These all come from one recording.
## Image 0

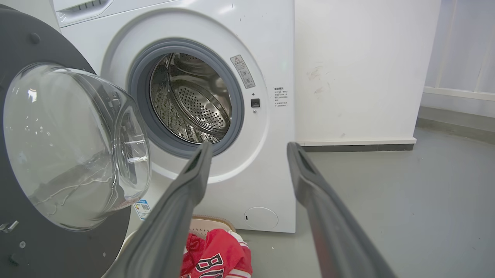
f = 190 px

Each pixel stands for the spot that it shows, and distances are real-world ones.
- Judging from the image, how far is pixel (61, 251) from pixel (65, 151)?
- about 141 millimeters
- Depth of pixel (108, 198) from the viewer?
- about 320 millimeters
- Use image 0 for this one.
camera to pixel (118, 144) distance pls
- about 355 millimeters
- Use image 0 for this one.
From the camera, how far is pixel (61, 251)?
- about 249 millimeters
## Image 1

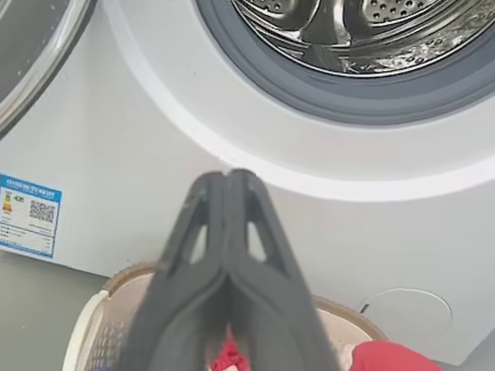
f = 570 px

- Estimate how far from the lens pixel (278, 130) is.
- about 561 millimeters
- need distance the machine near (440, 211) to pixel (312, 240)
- about 139 millimeters
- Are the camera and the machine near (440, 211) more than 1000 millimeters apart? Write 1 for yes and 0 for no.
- 0
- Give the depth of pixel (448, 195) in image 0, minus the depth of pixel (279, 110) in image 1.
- 182 millimeters
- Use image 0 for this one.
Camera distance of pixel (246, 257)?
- about 430 millimeters
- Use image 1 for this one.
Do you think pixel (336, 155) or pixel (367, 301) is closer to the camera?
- pixel (336, 155)
